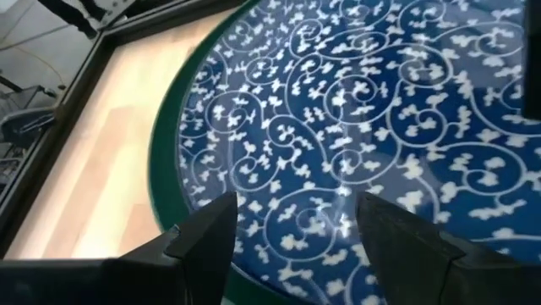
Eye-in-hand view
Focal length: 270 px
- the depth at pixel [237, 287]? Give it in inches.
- Looks like 4.9 in.
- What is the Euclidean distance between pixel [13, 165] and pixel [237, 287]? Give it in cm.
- Close to 32.4 cm.
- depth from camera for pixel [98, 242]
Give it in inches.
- Estimated at 8.4 in.
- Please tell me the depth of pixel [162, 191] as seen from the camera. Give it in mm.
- Approximately 175 mm.
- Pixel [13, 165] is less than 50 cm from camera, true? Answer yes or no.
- Yes.
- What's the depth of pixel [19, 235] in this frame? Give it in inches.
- Estimated at 10.1 in.
